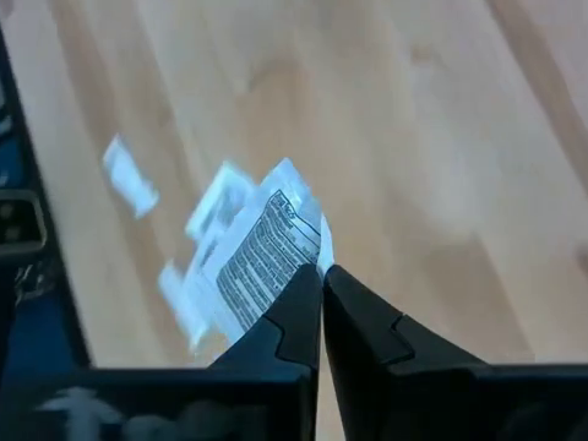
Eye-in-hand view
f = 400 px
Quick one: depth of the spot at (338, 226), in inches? ~8.0 in
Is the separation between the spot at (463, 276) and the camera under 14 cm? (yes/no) No
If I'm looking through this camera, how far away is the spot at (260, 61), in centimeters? ~22.4 cm
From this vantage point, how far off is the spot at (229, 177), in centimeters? ~23.2 cm
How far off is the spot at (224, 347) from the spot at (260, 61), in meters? ~0.165 m
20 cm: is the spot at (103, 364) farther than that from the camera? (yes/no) Yes
